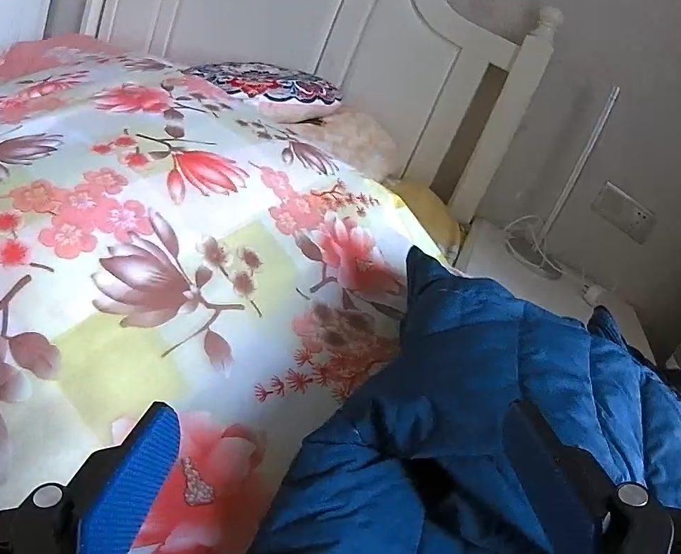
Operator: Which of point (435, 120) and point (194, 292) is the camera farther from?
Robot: point (435, 120)
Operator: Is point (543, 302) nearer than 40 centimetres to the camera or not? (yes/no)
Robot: no
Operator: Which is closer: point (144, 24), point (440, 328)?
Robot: point (440, 328)
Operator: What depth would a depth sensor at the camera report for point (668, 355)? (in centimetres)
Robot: approximately 96.8 centimetres
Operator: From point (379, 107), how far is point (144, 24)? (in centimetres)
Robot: approximately 86.0 centimetres
